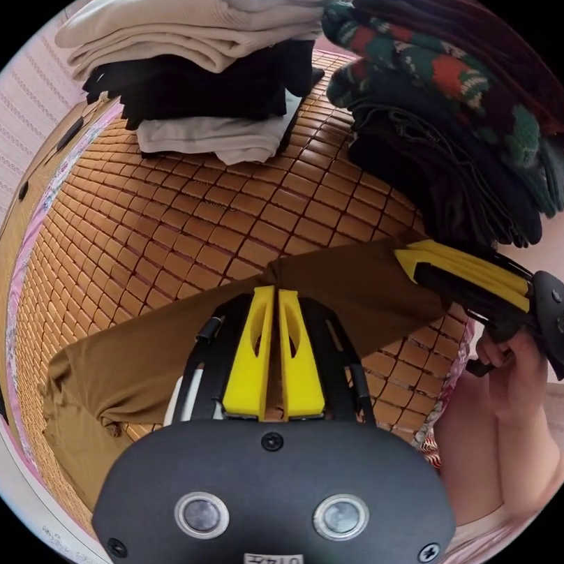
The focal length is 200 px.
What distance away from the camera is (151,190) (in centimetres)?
23.2

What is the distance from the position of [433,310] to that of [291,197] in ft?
0.674

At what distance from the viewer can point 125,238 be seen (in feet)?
0.729

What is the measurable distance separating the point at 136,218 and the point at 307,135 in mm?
270

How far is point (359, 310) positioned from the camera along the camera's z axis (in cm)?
18.5

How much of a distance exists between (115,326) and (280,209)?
0.825 feet

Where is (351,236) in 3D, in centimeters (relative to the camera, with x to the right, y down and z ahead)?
(7.6, -5.0, 20.4)

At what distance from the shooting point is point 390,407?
0.171m

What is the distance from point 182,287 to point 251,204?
0.404 feet

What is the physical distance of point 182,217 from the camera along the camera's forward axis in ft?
0.720

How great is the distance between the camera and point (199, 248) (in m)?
0.211

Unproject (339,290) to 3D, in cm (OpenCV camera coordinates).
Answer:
(5.7, 0.8, 18.9)

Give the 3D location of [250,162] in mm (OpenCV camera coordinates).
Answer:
(-41, -155, 227)

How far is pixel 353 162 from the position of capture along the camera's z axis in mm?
220

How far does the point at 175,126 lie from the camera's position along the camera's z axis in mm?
196

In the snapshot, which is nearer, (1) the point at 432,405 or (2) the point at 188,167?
(1) the point at 432,405

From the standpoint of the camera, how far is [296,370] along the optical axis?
0.073 meters

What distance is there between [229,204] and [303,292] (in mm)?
135

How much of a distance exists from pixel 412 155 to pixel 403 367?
233 millimetres
